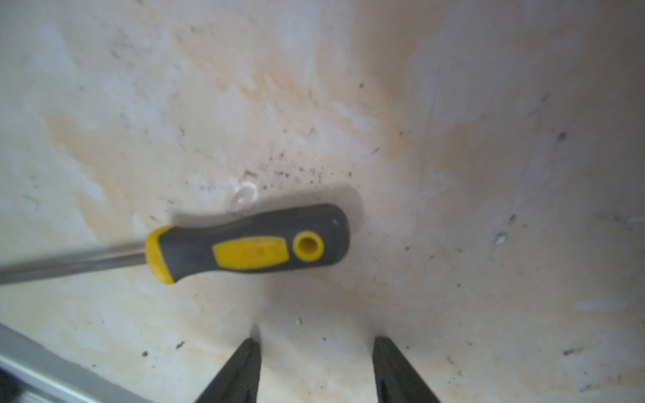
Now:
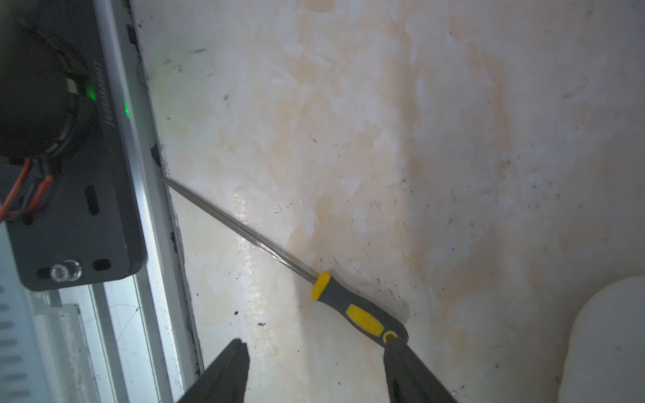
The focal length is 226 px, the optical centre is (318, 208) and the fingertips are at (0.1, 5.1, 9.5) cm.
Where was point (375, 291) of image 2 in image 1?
[261, 193]
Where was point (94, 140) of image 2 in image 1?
out of view
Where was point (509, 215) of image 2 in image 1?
out of view
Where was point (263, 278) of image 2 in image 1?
[126, 299]
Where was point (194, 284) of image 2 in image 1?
[79, 359]
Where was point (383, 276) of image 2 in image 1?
[251, 159]
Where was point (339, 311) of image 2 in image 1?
[214, 269]
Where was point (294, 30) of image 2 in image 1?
out of view
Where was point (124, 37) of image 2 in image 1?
out of view
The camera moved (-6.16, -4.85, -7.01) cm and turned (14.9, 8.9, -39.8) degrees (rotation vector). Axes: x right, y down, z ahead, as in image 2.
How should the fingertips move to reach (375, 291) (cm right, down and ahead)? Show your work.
Match in image 1: (261, 193)
Lens distortion: small
Without the rotation = (261, 193) rotated by (-14.9, -8.9, 39.8) degrees = (229, 201)
Shift in x = 229 - 375 = -146 px
Pixels from centre = 229 - 318 = -89 px
Depth = (focal length * move right - pixels from centre * move ahead) / shift = (226 * (-6.16) - (-89) * (-7.01)) / (-146) = (-1392.16 - 623.89) / (-146) = -2016.05 / (-146) = 13.8 cm
Right of the camera: about 3.5 cm
Down from the camera: about 4.7 cm
From the fingertips = (right, down, depth) - fingertips = (3.5, 4.7, 13.8) - (0.1, 5.1, 9.5) = (3.4, -0.4, 4.3) cm
Between the fingers? no
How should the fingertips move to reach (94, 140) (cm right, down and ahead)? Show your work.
Match in image 1: out of view, so can't triangulate
Estimated depth: about 12.1 cm
Right of the camera: about -12.0 cm
Down from the camera: about -3.4 cm
From the fingertips = (right, down, depth) - fingertips = (-12.0, -3.4, 12.1) - (0.1, 5.1, 9.5) = (-12.1, -8.5, 2.6) cm
Between the fingers? no
